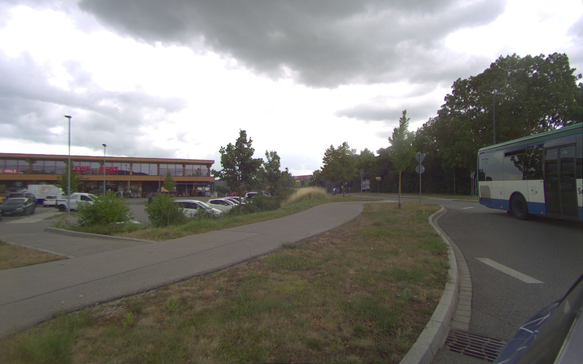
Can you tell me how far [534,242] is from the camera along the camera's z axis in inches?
277

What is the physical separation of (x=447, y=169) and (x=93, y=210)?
4284cm

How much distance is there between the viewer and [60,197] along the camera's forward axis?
30538 millimetres

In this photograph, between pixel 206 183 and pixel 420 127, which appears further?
pixel 206 183

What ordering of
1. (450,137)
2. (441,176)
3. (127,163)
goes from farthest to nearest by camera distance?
(127,163), (441,176), (450,137)

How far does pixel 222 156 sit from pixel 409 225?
42.0 feet

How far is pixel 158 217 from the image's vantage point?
11.9 meters

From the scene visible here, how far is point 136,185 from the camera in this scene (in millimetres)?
61439

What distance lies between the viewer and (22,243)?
7.45 meters

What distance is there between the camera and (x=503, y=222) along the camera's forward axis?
1026 centimetres

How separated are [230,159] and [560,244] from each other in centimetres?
1596

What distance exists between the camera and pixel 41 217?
993 inches

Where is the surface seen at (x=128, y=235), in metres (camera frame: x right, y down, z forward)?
(-4.44, 1.52, 8.41)

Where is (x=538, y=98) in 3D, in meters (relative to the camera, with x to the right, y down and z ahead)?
(29.73, -9.13, 35.65)

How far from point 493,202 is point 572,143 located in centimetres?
509

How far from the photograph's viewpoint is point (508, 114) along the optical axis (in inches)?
1429

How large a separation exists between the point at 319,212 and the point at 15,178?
5879 centimetres

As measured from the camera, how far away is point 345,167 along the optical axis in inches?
1272

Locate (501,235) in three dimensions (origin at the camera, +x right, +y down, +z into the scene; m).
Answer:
(5.74, 1.47, 8.08)

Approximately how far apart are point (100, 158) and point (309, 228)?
6429cm

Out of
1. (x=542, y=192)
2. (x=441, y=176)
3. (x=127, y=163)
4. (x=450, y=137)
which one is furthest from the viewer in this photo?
(x=127, y=163)

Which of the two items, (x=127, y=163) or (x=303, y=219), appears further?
(x=127, y=163)

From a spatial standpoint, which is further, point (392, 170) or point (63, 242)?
point (392, 170)
